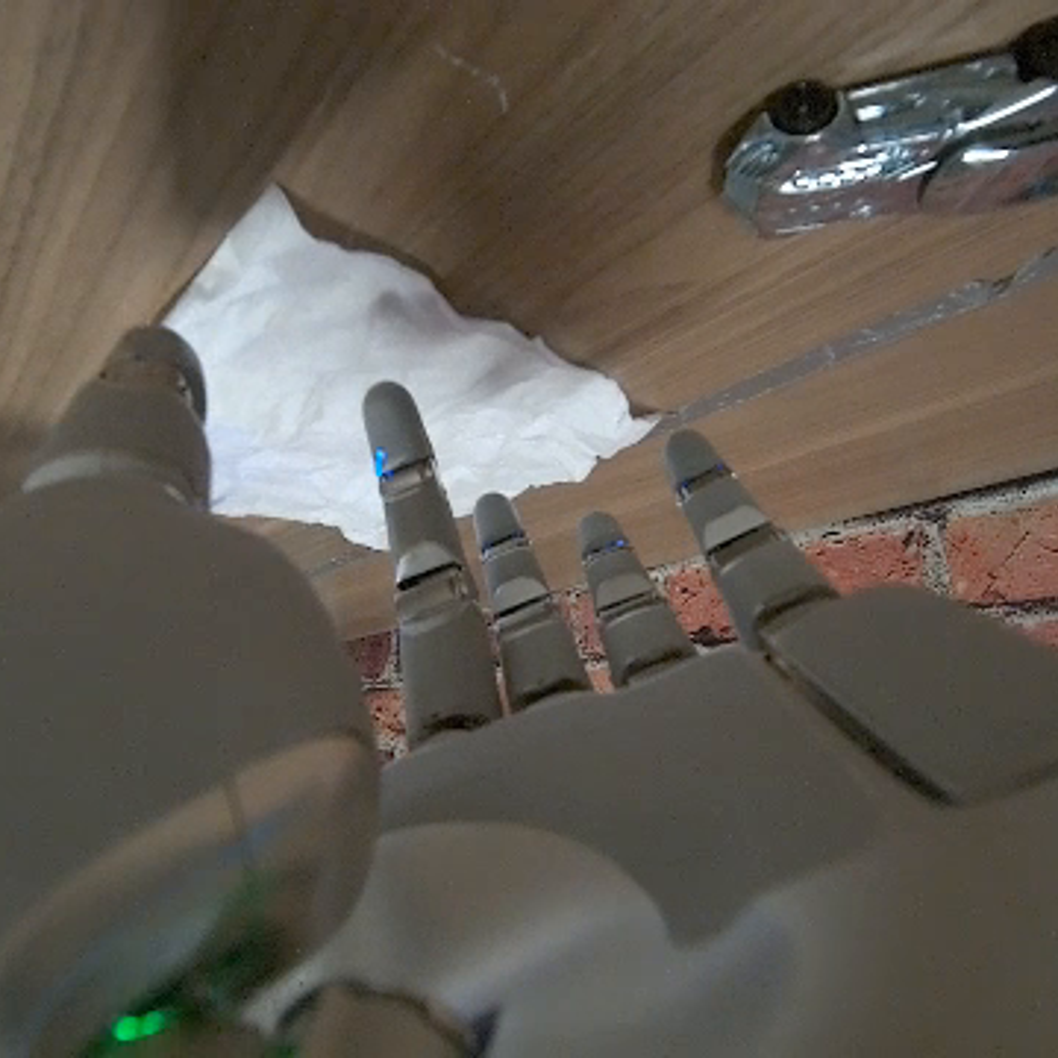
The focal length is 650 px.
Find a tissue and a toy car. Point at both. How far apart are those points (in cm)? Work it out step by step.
Tissue: at (310, 318), depth ≈ 18.5 cm
Toy car: at (956, 136), depth ≈ 12.7 cm
Difference across the image ≈ 13.9 cm
Depth difference = 18.5 − 12.7 = 5.8 cm
Distance = √(difference across the image² + depth difference²) = √(13.9² + 5.8²) = 15.1 cm
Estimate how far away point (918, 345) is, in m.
0.235
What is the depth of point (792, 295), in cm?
20.1
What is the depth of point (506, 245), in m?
0.169
